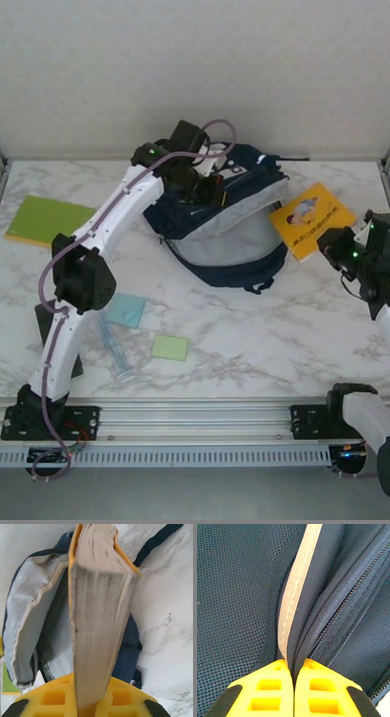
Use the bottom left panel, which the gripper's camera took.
Prompt: Point (3, 666) or point (172, 570): which one is farther away from the camera?
Response: Point (3, 666)

Prompt: Along the viewing direction, how far away is point (186, 598)?
Response: About 26.4 cm

Prompt: Can you tell how far point (168, 701) is from the camera?
Response: About 25.6 cm

Prompt: am i right that point (162, 536) is further from camera than point (177, 688)
Return a boolean.
Response: True

Prompt: Give the 3D distance separating point (88, 611) and point (186, 598).
Response: About 26.7 cm

